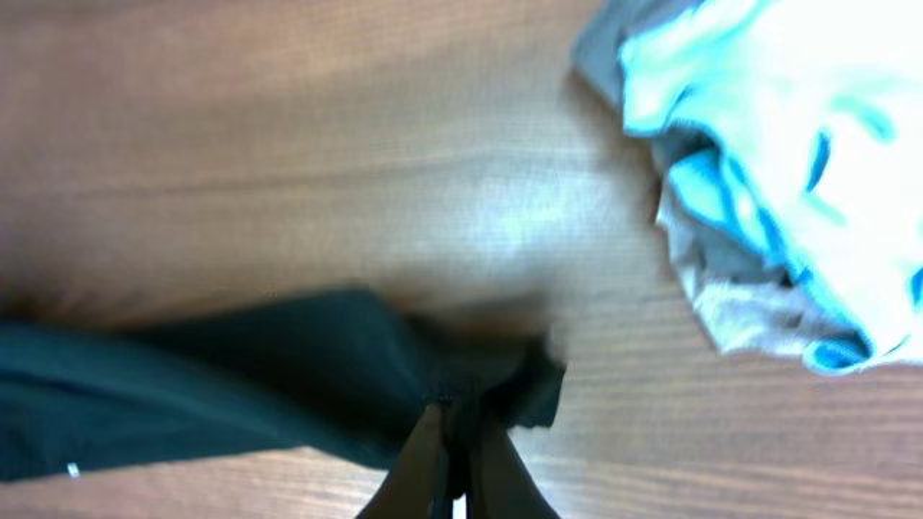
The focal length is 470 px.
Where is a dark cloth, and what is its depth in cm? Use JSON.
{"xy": [315, 372], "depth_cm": 36.2}
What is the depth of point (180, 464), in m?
0.388
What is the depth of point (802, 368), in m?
0.303
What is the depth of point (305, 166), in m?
0.370
